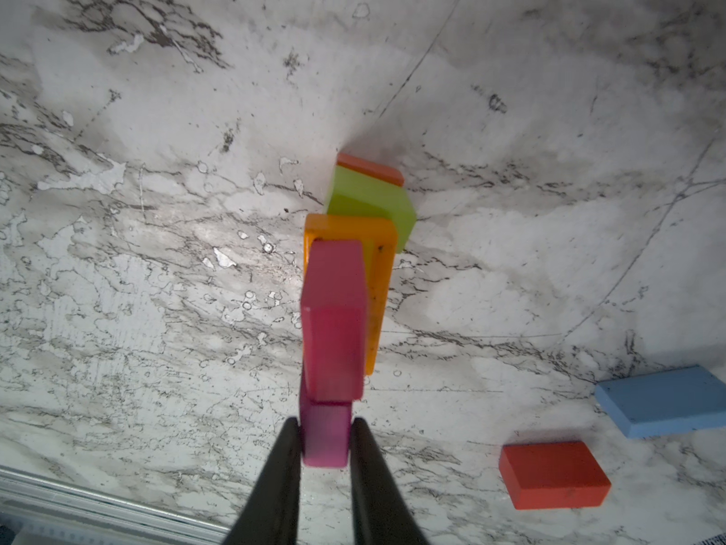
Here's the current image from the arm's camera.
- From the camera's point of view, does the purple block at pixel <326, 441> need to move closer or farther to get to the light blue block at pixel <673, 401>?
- farther
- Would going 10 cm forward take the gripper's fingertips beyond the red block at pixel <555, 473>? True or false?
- true
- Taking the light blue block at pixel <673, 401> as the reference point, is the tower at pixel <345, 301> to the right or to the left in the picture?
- left
